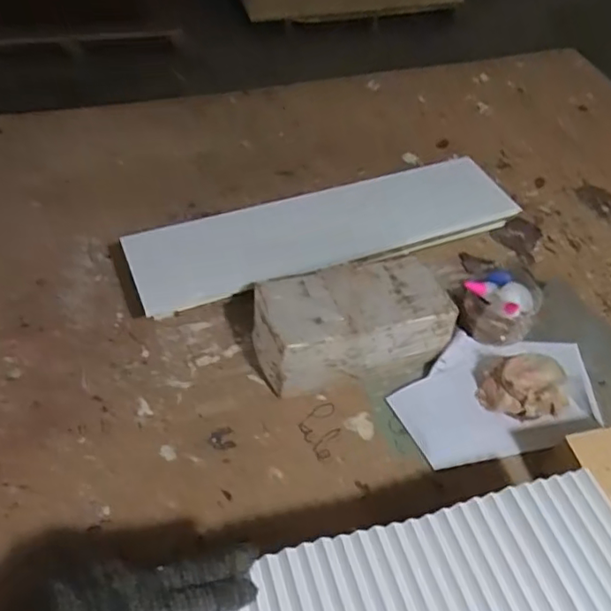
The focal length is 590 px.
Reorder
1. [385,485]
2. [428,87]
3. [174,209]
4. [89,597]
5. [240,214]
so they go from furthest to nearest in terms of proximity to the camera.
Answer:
[428,87] > [174,209] > [240,214] > [385,485] > [89,597]

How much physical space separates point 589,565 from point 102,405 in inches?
20.31

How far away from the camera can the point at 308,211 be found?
2.885ft

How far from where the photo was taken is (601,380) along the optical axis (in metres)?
0.75

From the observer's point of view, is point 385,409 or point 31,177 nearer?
point 385,409

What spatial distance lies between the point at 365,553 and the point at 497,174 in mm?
712

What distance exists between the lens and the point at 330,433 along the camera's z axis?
0.68m

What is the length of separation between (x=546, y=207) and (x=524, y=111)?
311 millimetres

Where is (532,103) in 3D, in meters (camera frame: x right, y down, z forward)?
(0.453, -0.402, 1.181)

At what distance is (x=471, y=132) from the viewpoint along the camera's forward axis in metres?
1.17

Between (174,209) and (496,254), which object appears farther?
(174,209)

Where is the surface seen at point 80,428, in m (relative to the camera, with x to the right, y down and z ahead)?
(-0.248, 0.136, 0.656)

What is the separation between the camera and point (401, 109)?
117.9 cm

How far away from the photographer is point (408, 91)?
117.9cm

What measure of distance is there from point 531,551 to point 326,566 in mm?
181

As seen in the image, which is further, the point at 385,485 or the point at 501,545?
the point at 385,485

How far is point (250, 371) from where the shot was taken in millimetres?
736

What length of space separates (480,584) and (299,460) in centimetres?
22.5

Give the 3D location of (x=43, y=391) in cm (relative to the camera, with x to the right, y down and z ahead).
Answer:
(-30.1, 9.9, 68.2)

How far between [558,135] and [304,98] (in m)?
0.48

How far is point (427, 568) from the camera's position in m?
0.50

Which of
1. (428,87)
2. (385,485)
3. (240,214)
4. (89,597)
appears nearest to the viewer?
(89,597)

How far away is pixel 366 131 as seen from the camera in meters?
1.17
